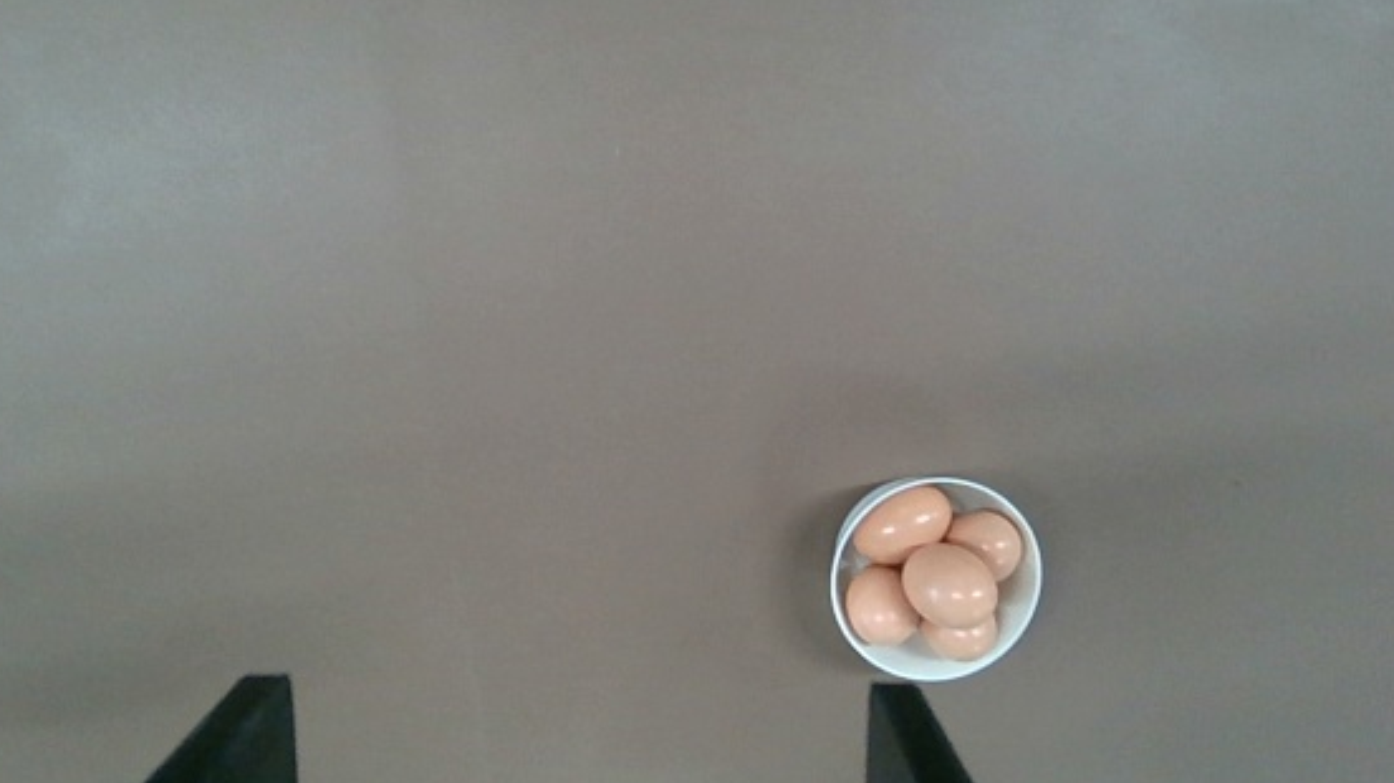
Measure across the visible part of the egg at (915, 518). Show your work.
Physical span: about 5.8 cm
Opposite edges: (857, 548), (947, 503)
Apparent span = sqrt((947 - 857)^2 + (548 - 503)^2) = 101 px
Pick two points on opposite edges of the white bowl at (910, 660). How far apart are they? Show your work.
Physical span: about 11.8 cm
Opposite edges: (832, 579), (1041, 579)
Apparent span = 1041 - 832 = 209 px
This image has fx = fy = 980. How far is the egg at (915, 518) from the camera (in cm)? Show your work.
Distance = focal length * physical span / apparent span = 980 * 5.8 / 101 = 56.3 cm
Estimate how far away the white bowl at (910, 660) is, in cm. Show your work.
Distance = focal length * physical span / apparent span = 980 * 11.8 / 209 = 55.3 cm
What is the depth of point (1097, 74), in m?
0.550
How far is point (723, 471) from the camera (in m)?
0.579
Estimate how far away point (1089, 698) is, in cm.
60.3
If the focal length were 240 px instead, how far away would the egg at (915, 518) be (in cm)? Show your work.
Distance = focal length * physical span / apparent span = 240 * 5.8 / 101 = 13.8 cm
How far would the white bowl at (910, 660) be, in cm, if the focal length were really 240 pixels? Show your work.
Distance = focal length * physical span / apparent span = 240 * 11.8 / 209 = 13.6 cm
